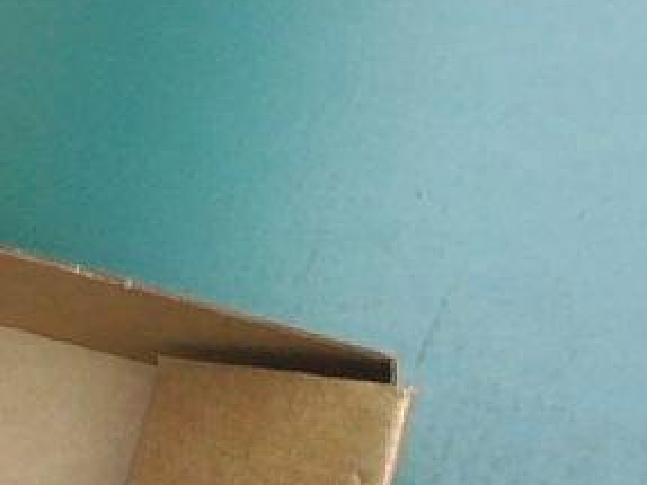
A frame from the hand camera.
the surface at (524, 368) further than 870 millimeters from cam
Nope.
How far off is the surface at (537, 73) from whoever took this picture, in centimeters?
About 39.4 centimeters.
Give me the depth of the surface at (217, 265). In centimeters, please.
About 37.7 centimeters.
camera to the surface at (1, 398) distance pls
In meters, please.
About 0.363 meters.
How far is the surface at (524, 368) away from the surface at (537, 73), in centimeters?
About 10.5 centimeters.
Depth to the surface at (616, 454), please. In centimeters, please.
About 35.6 centimeters.
